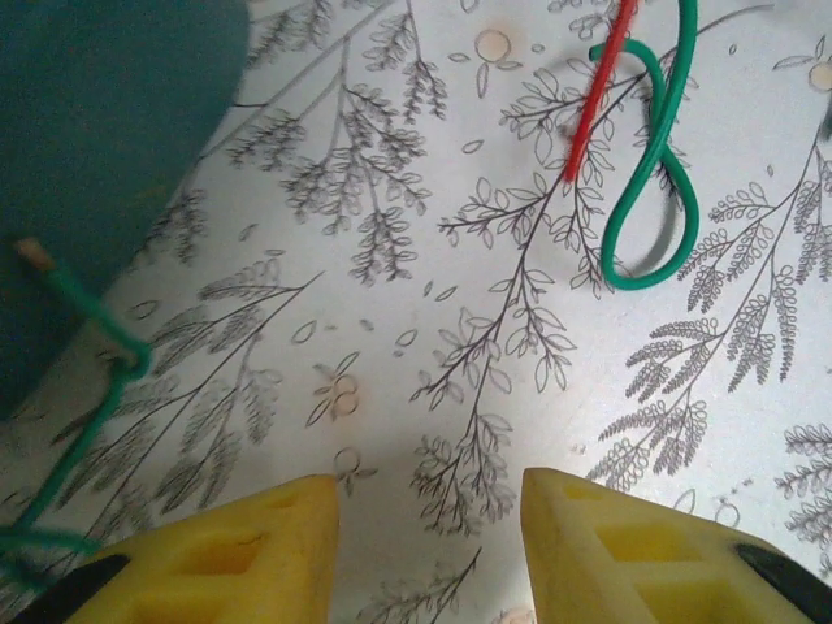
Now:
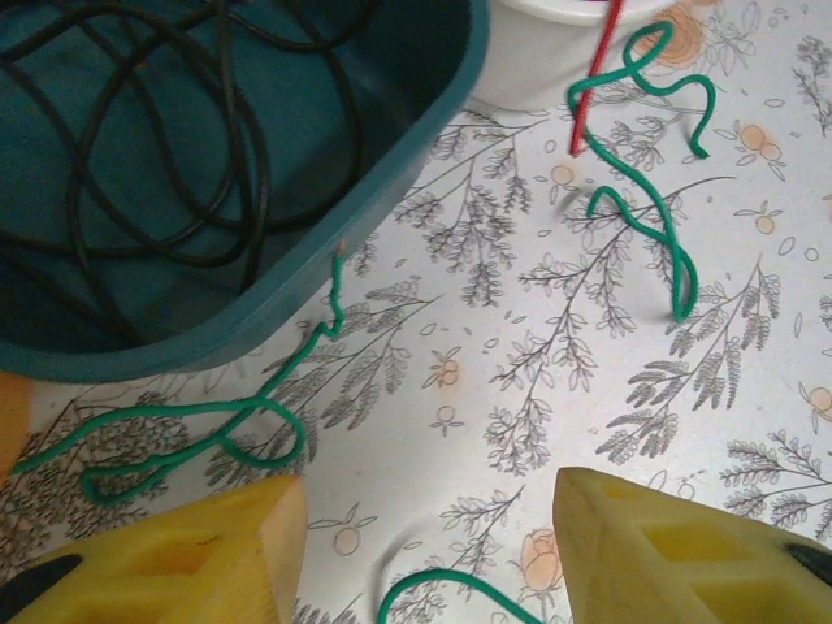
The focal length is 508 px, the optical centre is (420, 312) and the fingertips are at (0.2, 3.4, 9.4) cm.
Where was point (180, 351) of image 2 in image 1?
out of view
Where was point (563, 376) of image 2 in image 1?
[525, 371]
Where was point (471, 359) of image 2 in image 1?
[377, 368]
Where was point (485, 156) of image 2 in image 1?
[365, 33]
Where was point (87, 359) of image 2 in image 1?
out of view
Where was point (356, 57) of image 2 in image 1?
out of view
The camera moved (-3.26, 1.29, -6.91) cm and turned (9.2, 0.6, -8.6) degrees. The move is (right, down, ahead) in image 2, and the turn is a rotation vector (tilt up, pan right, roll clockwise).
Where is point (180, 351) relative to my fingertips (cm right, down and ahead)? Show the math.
Same point in image 1: out of view, so can't triangulate
Estimated depth ≈ 10.4 cm
Right of the camera = (x − centre x) × depth / focal length = (180 − 420) × 10.4 / 508 = -4.9 cm
Down from the camera = (y − centre y) × depth / focal length = (351 − 312) × 10.4 / 508 = 0.8 cm
From the fingertips = (right, down, depth) − fingertips = (-4.9, 0.8, 10.4) − (0.2, 3.4, 9.4) = (-5.1, -2.6, 1.0) cm
Between the fingers? no
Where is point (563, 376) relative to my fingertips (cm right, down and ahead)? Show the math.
Same point in image 1: (525, 371)
Lens distortion: small
With the camera's turn undone = (525, 371) rotated by (-9.2, -0.6, 8.6) degrees = (506, 471)
Disparity in y = 471 − 376 = 95 px
Pixels from centre = 471 − 312 = 159 px
Depth = (focal length × move down − pixels from centre × move ahead) / disparity = (508 × 1.29 − 159 × (-6.91)) / 95 = (655.32 − (-1098.69)) / 95 = 1754.01 / 95 = 18.5 cm
Right of the camera = (x − centre x) × depth / focal length = (563 − 420) × 18.5 / 508 = 5.2 cm
Down from the camera = (y − centre y) × depth / focal length = (376 − 312) × 18.5 / 508 = 2.3 cm
From the fingertips = (right, down, depth) − fingertips = (5.2, 2.3, 18.5) − (0.2, 3.4, 9.4) = (5.0, -1.1, 9.1) cm
Between the fingers? no
